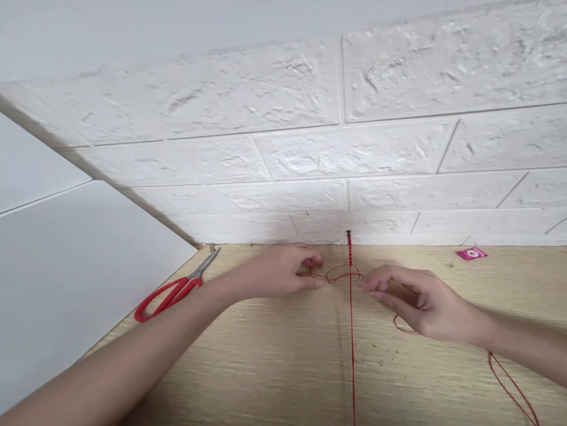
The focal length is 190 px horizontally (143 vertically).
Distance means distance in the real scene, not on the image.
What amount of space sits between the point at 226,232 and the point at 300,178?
23.4 centimetres

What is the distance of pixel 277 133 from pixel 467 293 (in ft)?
1.22

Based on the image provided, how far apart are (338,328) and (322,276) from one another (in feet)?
0.30

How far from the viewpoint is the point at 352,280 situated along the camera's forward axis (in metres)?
0.28

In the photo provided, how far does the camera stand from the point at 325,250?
350 mm

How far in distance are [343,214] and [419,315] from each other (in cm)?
18.3

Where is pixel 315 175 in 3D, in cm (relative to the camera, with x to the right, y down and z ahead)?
(4.1, -6.2, 22.9)

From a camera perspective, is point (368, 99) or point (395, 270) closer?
point (368, 99)

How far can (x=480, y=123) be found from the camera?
0.14 m

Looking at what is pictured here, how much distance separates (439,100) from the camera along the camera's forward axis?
0.13 metres

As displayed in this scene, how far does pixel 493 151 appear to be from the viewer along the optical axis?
14.9cm

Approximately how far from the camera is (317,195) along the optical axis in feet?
0.84

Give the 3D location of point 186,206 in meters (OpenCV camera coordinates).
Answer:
(-0.156, -0.014, 0.353)

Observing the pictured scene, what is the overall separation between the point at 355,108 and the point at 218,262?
1.297 ft

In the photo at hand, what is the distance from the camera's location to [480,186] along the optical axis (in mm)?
181

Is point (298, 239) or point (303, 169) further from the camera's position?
point (298, 239)

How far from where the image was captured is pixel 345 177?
0.22m

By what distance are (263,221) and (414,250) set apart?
0.919 feet

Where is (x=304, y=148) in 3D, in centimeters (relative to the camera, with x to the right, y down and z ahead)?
(2.3, -9.3, 20.2)

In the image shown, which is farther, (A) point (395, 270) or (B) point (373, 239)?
(B) point (373, 239)

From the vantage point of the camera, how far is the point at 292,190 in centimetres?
25.9
